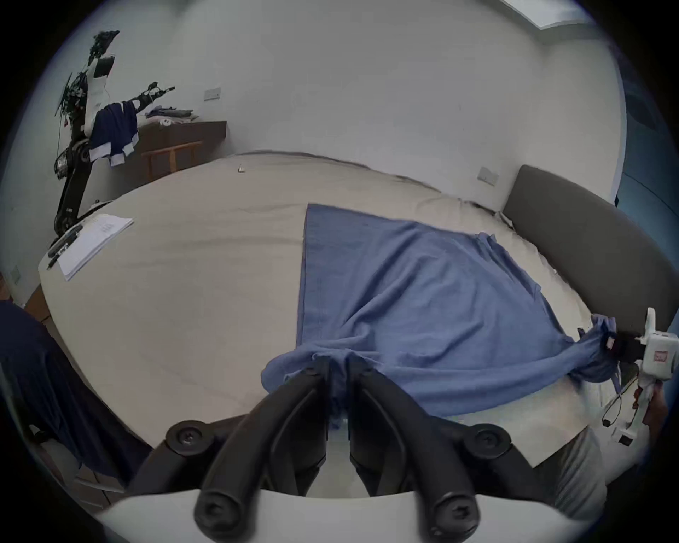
Q1. How far away does the point at 322,130 sit from the point where this was shot, in cm? Leave out the unit.
A1. 114.3

Q2. depth of the point at 173,309
Use cm. Leave out the unit.
A2. 17.5

Q3. Let me know the depth of the point at 404,276. Use cm. Leave out the unit.
A3. 29.1

Q4. In the actual world, the point at 244,290 is how far from the point at 233,144, in cm? Leave out the unit.
A4. 160.7

